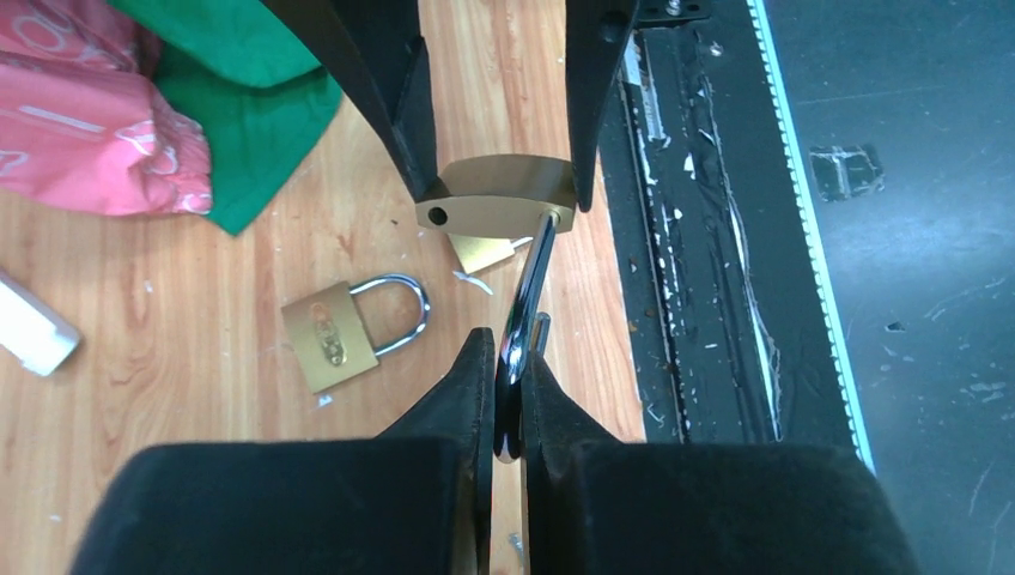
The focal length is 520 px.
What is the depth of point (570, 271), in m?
0.390
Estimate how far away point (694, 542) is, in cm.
3.1
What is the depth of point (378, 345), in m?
0.375
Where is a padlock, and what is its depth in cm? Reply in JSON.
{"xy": [336, 352], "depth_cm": 35.8}
